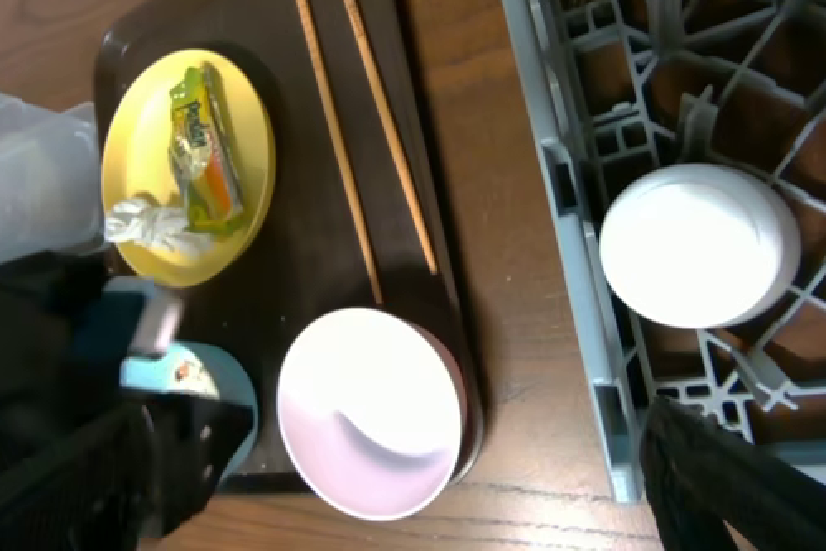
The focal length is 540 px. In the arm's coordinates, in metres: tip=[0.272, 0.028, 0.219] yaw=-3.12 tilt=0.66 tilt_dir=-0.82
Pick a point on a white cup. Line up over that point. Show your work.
White cup: pixel (699, 245)
Spot straight below the gripper: (580, 332)
Error right in the picture ~ 0.054 m
Error up in the picture ~ 0.042 m
Picture right, in the arm's axes = (cos(yaw), sin(yaw)) = (cos(-3.12), sin(-3.12)) = (-1.000, -0.022)
Picture up, in the arm's axes = (-sin(yaw), cos(yaw)) = (0.022, -1.000)
Move = error right * picture right + error up * picture up = 0.054 * (-1.000, -0.022) + 0.042 * (0.022, -1.000) = (-0.053, -0.043) m
Goal = tip + move = (0.272, 0.028) + (-0.053, -0.043) = (0.219, -0.015) m
Distance to move = sqrt((-0.053)**2 + (-0.043)**2) = 0.068 m
Lined up to begin with (within 0.02 m)? 0.068 >= 0.02, so no
